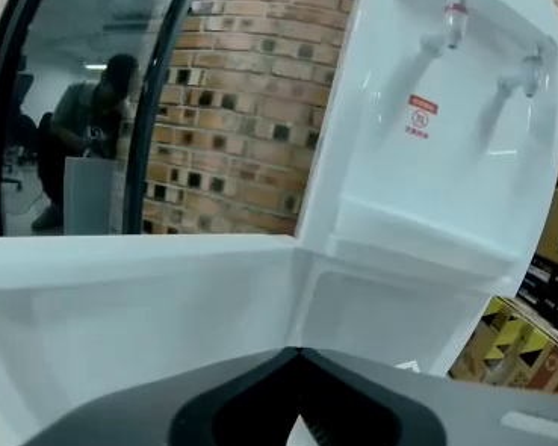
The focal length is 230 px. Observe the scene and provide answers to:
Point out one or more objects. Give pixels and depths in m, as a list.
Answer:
- brick wall (253, 32): 0.546 m
- open door (114, 303): 0.128 m

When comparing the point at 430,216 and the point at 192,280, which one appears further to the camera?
the point at 430,216

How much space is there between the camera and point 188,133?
0.634 meters

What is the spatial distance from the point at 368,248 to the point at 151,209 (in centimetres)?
70.7

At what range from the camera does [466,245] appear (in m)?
0.168

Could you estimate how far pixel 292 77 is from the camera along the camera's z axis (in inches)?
21.96

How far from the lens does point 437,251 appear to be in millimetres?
181

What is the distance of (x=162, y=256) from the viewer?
0.143 m

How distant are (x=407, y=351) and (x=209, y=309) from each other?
0.916 ft

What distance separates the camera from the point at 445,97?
19.5 centimetres

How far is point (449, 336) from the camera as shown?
25.6 centimetres

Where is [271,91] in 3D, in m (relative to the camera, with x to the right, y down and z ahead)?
(-0.024, -0.357, 0.574)

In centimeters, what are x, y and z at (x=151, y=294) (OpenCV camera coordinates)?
(-9.0, 4.9, 14.5)

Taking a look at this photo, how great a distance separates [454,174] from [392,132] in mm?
86

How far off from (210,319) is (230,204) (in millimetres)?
493

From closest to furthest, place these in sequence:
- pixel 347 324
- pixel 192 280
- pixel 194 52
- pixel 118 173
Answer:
pixel 192 280 → pixel 347 324 → pixel 118 173 → pixel 194 52

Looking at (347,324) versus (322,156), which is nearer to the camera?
(322,156)

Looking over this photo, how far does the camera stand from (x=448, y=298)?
24.2cm
